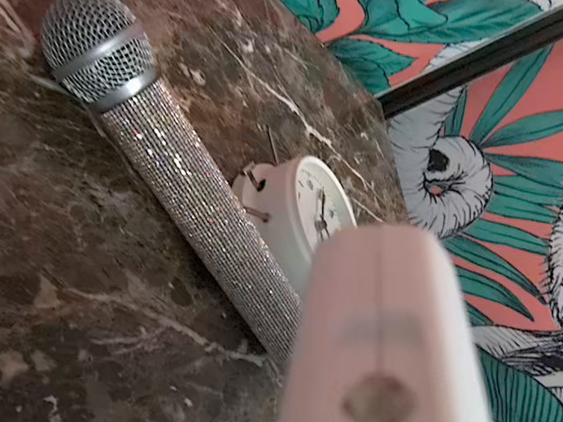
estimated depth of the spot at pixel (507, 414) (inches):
29.0
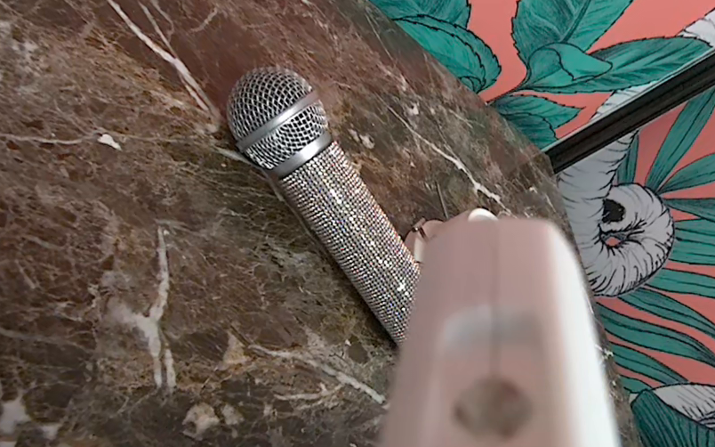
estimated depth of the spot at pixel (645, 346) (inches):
30.6
